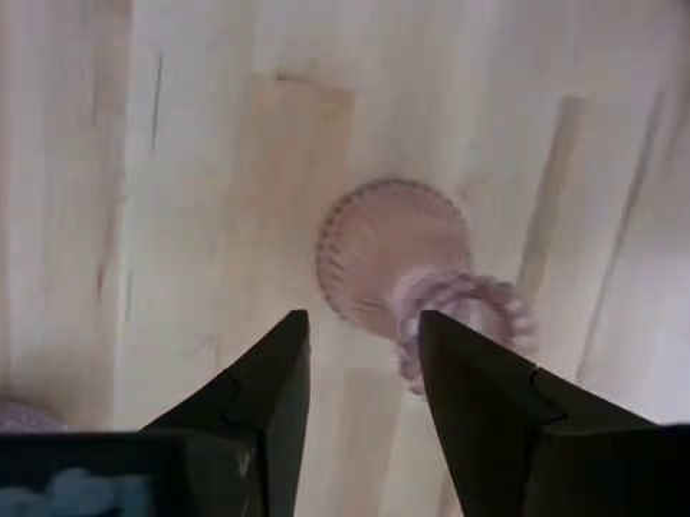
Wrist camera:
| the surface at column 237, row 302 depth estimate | 205 millimetres |
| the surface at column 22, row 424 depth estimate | 195 millimetres |
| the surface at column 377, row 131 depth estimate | 195 millimetres |
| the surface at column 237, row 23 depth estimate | 178 millimetres |
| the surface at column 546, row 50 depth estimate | 195 millimetres |
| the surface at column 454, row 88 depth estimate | 194 millimetres |
